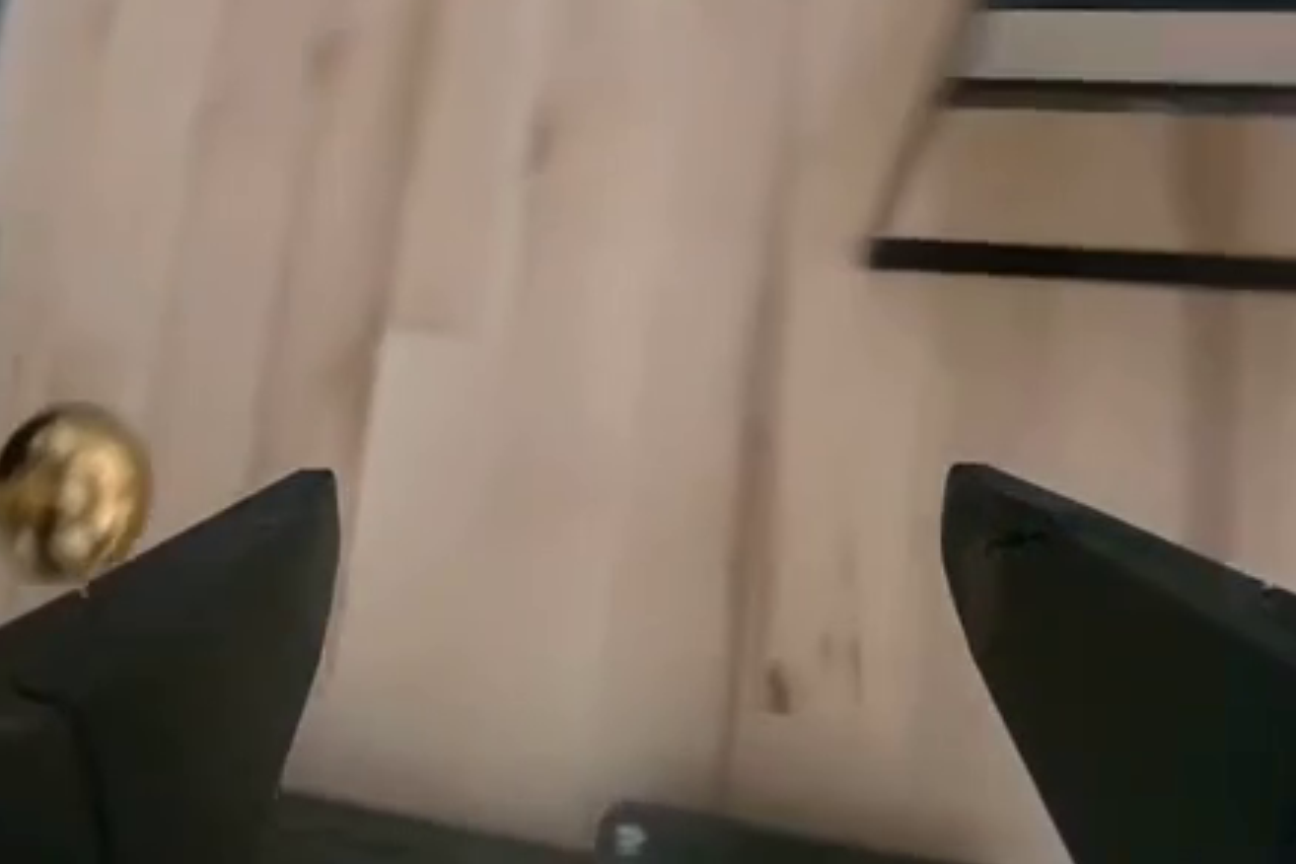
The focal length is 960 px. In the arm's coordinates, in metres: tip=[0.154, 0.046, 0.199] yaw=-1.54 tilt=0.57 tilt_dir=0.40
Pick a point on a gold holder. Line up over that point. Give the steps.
Gold holder: at (69, 486)
Where the gripper would land: (737, 504)
Error right in the picture ≈ -0.259 m
Error up in the picture ≈ 0.006 m
Picture right, in the arm's axes = (cos(yaw), sin(yaw)) = (cos(-1.54), sin(-1.54)) = (0.031, -1.000)
Picture up, in the arm's axes = (-sin(yaw), cos(yaw)) = (1.000, 0.031)
Move = error right * picture right + error up * picture up = -0.259 * (0.031, -1.000) + 0.006 * (1.000, 0.031) = (-0.002, 0.259) m
New position = tip + move = (0.154, 0.046) + (-0.002, 0.259) = (0.152, 0.305) m
Distance to move = sqrt((-0.002)^2 + 0.259^2) = 0.259 m
Lined up already (within 0.02 m)? 0.259 >= 0.02, so no
